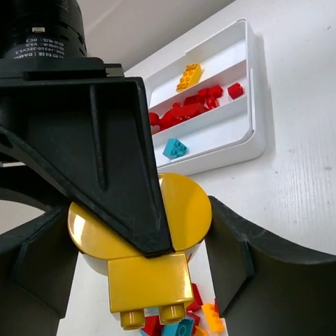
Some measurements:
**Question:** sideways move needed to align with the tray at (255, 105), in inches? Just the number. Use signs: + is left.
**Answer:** -6.1

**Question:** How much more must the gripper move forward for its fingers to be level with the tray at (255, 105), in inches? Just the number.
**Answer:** 9.3

